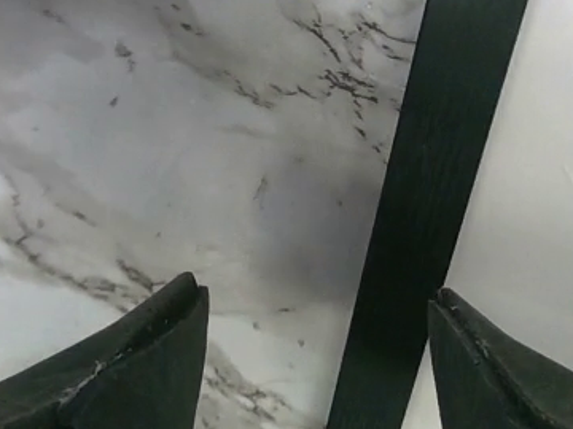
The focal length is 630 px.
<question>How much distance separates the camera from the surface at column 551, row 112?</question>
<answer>14.7 centimetres</answer>
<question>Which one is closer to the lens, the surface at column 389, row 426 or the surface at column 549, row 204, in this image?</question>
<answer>the surface at column 549, row 204</answer>
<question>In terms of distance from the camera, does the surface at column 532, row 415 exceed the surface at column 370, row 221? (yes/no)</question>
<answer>no</answer>
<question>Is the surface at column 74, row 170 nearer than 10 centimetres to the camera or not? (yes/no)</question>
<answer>no</answer>
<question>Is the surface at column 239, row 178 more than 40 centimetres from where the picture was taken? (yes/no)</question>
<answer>no</answer>
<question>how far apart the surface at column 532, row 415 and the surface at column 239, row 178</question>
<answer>11.7 centimetres</answer>
